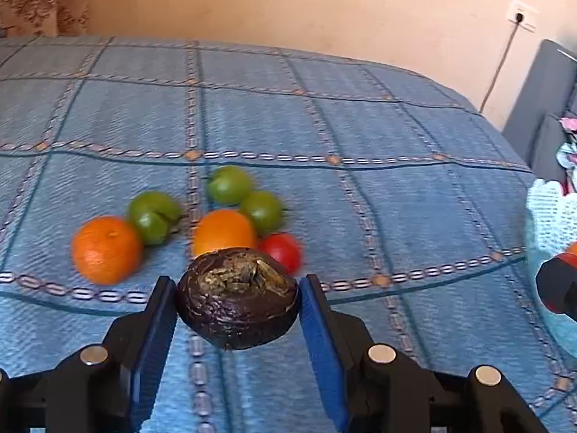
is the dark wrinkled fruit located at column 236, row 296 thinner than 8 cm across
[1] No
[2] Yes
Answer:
2
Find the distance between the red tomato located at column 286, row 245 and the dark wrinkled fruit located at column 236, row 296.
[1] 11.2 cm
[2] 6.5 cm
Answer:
1
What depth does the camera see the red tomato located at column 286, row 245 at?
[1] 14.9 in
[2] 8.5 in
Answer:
2
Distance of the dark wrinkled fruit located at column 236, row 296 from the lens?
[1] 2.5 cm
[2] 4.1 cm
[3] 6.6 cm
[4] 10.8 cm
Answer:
4
